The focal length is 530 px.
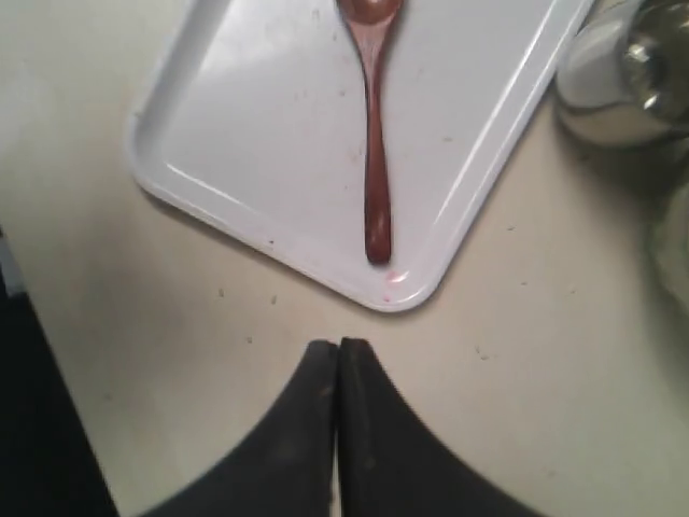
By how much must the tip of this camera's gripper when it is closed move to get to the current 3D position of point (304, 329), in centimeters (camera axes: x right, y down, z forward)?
(-2.3, 2.5, 19.8)

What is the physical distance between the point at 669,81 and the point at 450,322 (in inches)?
6.60

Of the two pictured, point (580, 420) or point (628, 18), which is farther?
point (580, 420)

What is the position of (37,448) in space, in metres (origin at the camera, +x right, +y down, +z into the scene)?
(-0.182, 0.127, 0.318)

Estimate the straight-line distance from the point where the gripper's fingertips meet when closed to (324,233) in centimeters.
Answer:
19.9

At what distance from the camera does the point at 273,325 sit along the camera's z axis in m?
0.318

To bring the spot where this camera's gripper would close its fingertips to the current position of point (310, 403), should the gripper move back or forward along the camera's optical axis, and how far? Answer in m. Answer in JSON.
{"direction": "back", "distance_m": 0.033}

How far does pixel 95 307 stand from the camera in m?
0.316

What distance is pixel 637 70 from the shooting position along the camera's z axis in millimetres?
251

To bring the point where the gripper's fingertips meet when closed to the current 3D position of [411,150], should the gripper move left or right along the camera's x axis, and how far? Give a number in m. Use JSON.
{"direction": "right", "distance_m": 0.041}

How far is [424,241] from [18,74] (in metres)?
0.258

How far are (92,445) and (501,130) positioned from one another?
304 mm

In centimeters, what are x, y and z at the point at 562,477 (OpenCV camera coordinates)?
(13.2, 14.7, 32.4)

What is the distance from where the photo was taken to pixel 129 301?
0.316 m

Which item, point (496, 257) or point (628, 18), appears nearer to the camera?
point (628, 18)

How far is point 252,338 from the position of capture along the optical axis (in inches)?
12.51

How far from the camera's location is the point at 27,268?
1.035 ft

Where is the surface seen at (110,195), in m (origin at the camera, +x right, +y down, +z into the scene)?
(-0.138, -0.023, 0.316)

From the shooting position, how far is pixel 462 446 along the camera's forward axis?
32.1cm

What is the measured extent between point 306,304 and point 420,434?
0.792ft

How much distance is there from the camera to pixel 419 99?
31.5cm

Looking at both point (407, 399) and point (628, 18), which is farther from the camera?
point (407, 399)

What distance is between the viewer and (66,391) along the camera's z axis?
318mm

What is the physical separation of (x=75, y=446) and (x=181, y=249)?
0.133 meters

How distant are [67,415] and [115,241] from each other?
10.7cm
